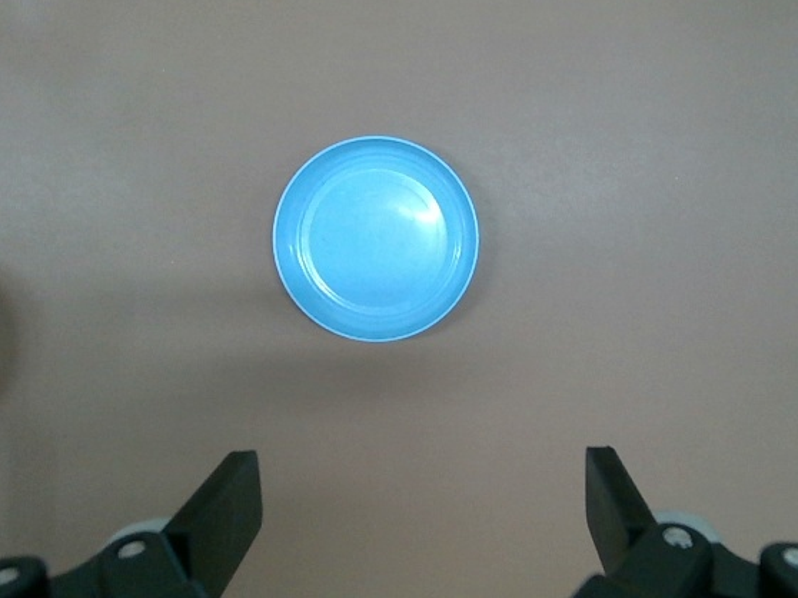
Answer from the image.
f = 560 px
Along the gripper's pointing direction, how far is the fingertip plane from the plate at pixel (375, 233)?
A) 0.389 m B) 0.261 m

A)

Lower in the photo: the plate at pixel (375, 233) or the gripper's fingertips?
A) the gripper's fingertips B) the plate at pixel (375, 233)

A)

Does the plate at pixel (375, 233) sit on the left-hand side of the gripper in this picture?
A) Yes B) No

A)

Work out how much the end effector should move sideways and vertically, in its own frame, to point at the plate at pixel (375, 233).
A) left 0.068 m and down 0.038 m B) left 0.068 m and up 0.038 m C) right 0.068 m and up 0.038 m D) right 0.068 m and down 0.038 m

B)

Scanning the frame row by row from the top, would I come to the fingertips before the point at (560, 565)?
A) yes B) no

A)

